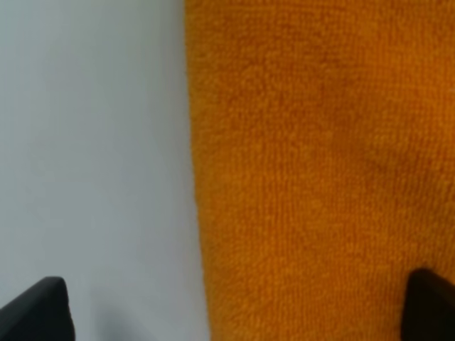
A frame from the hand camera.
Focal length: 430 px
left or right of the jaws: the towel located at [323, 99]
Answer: Relative to the end effector, the towel located at [323, 99] falls on the right.
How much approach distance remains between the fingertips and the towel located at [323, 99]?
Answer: The forward distance from the fingertips along the tool axis to the towel located at [323, 99] is 8 millimeters.
